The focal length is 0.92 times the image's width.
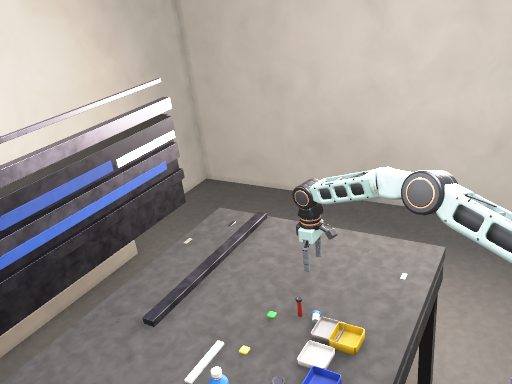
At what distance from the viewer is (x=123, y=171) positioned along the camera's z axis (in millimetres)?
2134

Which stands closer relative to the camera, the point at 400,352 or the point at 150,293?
the point at 400,352

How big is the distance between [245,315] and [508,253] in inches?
36.71

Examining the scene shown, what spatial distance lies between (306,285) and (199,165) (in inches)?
122.19

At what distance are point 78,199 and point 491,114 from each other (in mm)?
2719

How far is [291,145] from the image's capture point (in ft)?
13.624

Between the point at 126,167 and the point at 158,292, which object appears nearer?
the point at 158,292

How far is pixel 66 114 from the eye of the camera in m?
1.895

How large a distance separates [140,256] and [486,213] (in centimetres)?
299.3

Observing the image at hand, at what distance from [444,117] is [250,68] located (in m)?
1.617

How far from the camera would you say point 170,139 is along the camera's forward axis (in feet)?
7.759

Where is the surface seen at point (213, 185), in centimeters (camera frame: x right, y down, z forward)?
(-41.8, -6.4, 466.7)

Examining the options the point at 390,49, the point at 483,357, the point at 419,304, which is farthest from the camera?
the point at 390,49

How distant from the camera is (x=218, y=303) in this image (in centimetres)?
173.5

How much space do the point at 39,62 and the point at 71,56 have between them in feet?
0.848

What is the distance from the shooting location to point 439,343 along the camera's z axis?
2494 millimetres

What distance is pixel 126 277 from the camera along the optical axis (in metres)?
3.390

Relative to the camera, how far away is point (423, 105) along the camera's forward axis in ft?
11.260

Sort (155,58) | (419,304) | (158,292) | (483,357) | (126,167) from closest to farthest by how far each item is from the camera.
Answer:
(419,304) < (158,292) < (126,167) < (483,357) < (155,58)

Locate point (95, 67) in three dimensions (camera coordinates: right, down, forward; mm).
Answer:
(-1179, -915, 3487)

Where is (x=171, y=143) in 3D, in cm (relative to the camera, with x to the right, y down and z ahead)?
(-42.9, -24.6, 241.2)

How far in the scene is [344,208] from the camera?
393.6 centimetres
